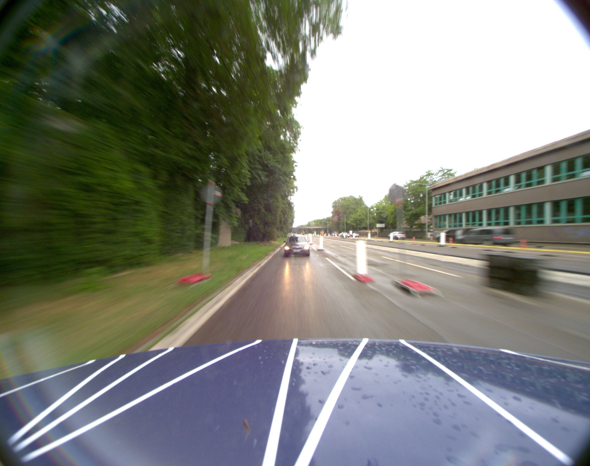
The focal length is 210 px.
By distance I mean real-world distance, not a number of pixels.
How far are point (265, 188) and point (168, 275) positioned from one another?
1732 centimetres

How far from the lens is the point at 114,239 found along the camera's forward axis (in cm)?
581

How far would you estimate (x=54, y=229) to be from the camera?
4713mm

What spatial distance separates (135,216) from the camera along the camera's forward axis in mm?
6383

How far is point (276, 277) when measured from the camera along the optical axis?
790cm

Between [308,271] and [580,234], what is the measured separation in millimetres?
27991

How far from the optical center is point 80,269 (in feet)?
16.9

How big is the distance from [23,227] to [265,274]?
6512mm

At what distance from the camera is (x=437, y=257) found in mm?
13171

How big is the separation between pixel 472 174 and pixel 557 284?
106 ft

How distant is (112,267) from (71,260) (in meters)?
0.85

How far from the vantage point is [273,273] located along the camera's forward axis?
29.4ft

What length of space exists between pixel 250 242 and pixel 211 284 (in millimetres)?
19796

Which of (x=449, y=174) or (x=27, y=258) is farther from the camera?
(x=449, y=174)

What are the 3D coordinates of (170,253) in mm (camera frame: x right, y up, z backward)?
(-6025, -866, -9962)

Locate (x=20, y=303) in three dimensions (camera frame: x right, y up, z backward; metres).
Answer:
(-5.18, -1.29, -3.89)

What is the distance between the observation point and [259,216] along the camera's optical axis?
2882 cm

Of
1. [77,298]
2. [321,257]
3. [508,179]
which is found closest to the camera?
[77,298]

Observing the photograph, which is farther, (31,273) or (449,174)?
(449,174)

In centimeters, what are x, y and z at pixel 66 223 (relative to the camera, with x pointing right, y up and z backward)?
(-567, 29, -511)

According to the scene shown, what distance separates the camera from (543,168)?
2265 cm

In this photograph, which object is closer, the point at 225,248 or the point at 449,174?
the point at 225,248

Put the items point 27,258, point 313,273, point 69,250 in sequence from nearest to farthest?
point 27,258
point 69,250
point 313,273
